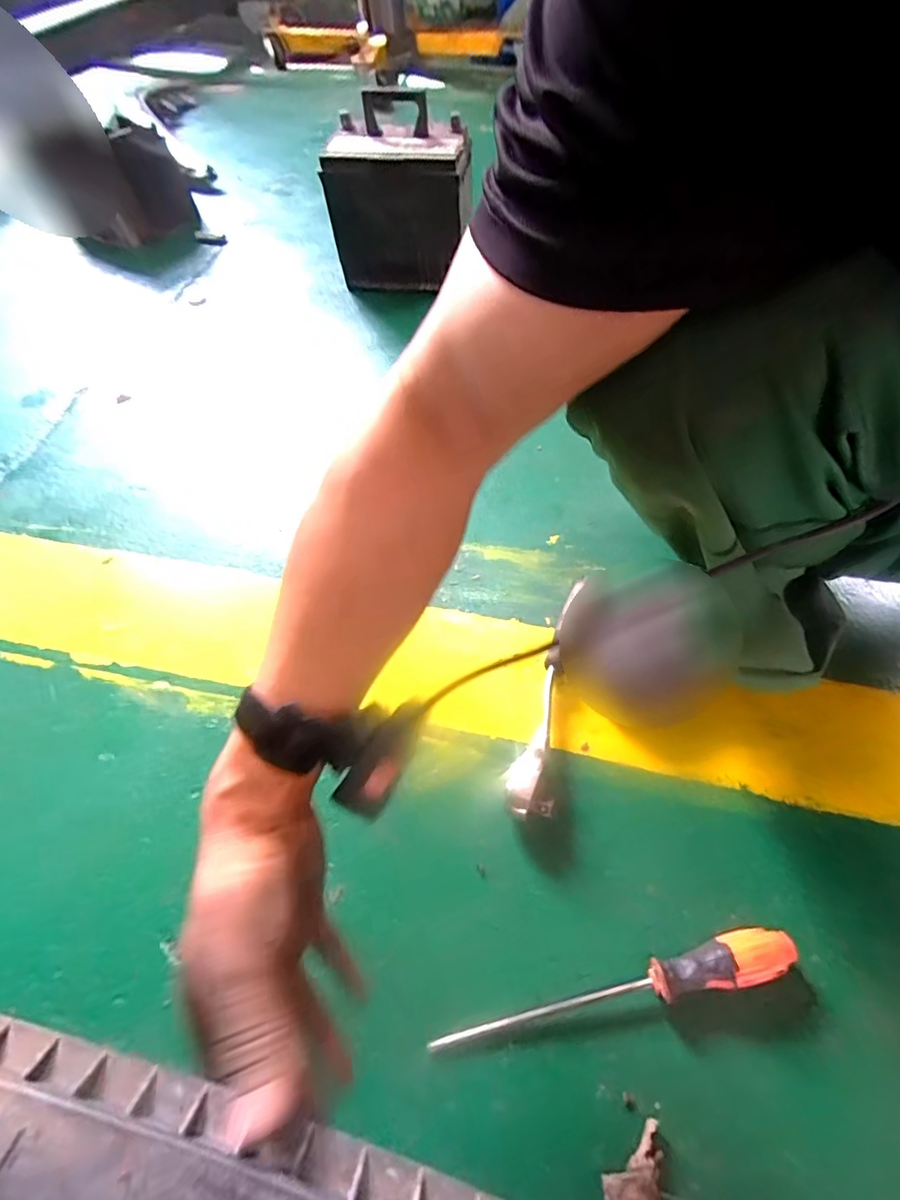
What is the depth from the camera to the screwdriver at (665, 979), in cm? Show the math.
Edge pixels: (427, 1044), (798, 951)
Physical span parallel to the image plane ≈ 28.7 cm
Span in the image = sqrt((798 - 427)^2 + (1044 - 951)^2) = 382 px
Focal length ≈ 520 px
Depth = focal length * physical span / span in the image = 520 * 28.7 / 382 = 39.1 cm
